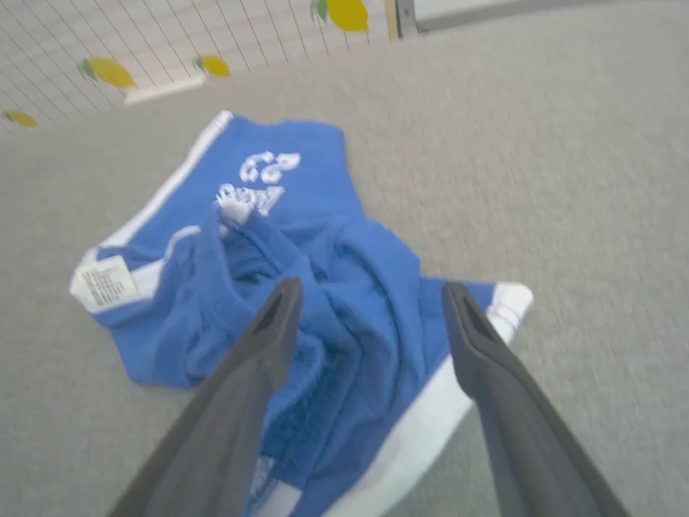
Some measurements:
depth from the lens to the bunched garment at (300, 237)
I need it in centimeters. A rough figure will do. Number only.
19
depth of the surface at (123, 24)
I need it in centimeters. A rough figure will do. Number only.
76
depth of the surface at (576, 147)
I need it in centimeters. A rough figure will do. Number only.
22
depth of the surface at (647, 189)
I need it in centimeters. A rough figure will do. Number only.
20
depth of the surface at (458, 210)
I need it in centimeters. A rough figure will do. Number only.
21
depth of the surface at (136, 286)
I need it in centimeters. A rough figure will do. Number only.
21
